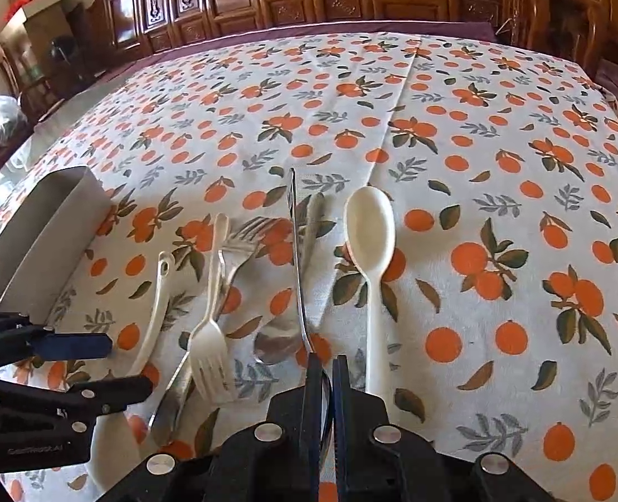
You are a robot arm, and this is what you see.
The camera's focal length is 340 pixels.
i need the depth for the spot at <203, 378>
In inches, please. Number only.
7.0

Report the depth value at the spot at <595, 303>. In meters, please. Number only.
0.163

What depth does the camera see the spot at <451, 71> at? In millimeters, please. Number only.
393

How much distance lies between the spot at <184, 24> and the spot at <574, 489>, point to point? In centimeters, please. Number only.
183.0

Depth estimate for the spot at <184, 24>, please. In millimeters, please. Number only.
1284

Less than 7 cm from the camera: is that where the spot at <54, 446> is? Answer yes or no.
no

